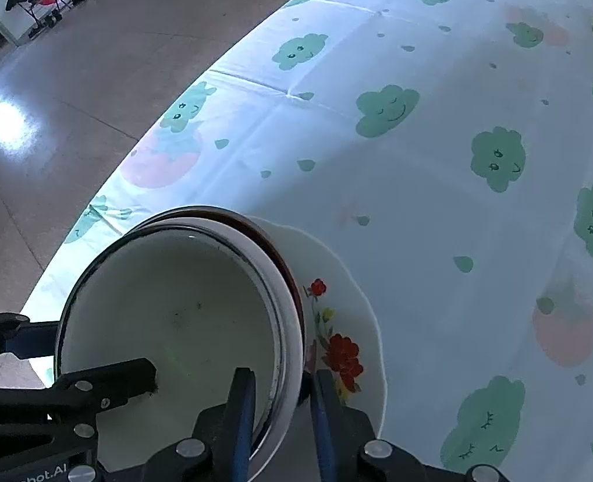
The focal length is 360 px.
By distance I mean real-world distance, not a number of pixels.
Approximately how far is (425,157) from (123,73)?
2287mm

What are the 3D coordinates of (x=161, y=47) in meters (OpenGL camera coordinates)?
(-0.827, 1.264, -1.931)

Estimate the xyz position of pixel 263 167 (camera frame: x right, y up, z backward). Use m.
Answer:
(-0.024, 0.057, -0.271)

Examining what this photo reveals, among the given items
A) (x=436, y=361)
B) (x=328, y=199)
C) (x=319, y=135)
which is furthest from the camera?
(x=319, y=135)

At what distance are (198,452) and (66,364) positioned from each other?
4.18 inches

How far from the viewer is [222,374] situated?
154 mm

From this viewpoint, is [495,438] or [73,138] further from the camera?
[73,138]

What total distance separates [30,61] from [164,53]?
7.852 ft

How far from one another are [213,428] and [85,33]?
3.719 meters

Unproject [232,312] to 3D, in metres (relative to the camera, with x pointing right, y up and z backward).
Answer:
(-0.028, -0.032, -0.155)

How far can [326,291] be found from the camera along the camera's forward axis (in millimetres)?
170

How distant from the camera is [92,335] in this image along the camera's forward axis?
0.146 metres

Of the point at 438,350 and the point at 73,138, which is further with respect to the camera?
the point at 73,138

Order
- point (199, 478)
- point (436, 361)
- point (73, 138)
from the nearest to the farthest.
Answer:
point (199, 478) → point (436, 361) → point (73, 138)

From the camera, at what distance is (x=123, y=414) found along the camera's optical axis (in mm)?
139

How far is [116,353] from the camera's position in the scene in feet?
0.502

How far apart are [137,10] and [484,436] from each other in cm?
341.4

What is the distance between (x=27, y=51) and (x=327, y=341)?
501.3 centimetres

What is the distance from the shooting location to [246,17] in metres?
1.872

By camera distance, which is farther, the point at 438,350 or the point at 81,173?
the point at 81,173

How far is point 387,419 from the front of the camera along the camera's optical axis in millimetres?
180

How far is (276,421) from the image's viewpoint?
0.103 m

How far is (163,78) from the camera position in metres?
1.750
